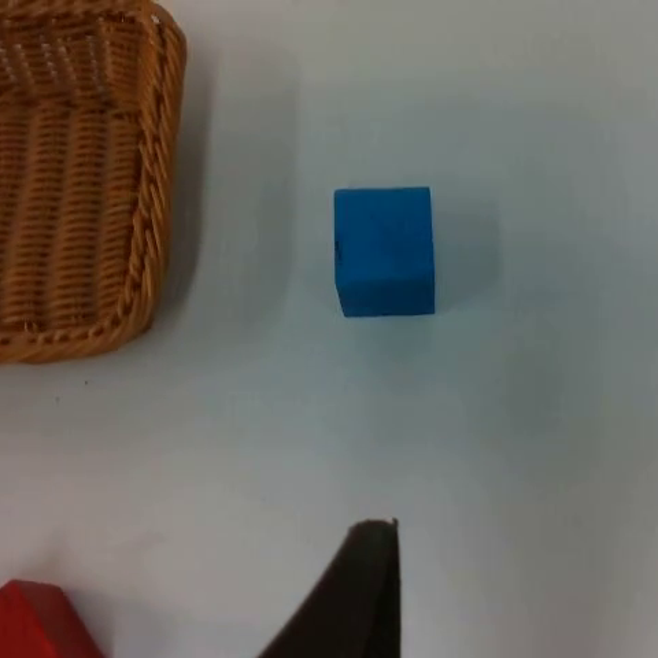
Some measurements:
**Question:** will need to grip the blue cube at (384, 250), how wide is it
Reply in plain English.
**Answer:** 4.8 cm or so.

